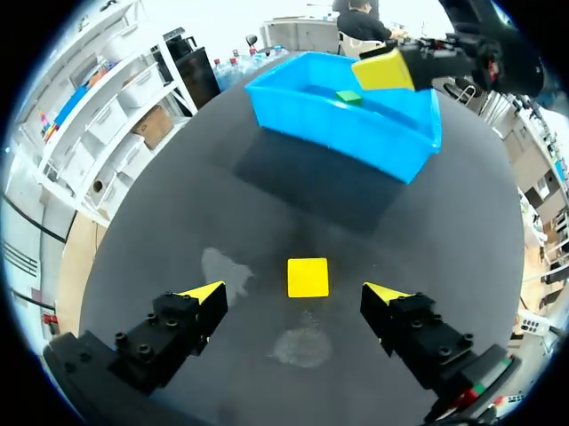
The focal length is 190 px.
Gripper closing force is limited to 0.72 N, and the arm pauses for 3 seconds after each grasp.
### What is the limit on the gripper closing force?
The gripper closing force is limited to 0.72 N.

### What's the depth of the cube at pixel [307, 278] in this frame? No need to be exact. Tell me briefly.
The cube at pixel [307, 278] sits about 14 cm away.

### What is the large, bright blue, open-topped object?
A plastic bin

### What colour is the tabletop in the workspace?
Dark grey

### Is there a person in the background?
Yes, there is

